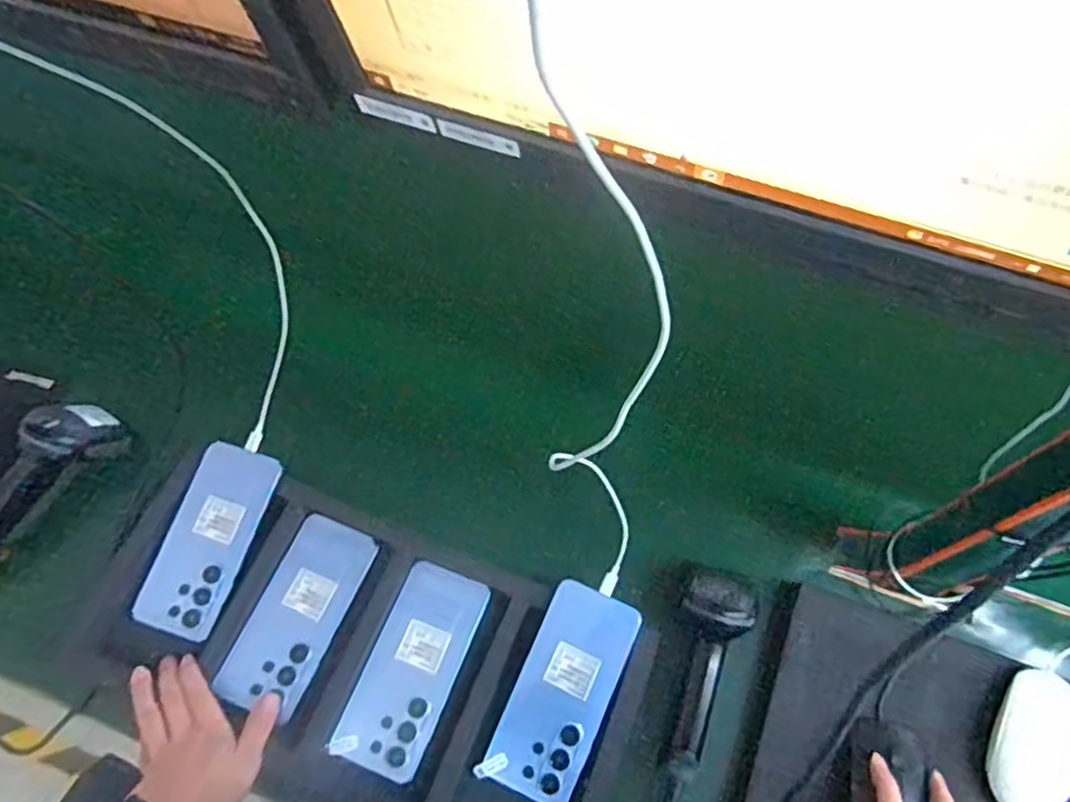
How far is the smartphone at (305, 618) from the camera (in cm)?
63.6
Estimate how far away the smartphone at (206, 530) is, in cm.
65.7
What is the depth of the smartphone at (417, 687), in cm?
62.3
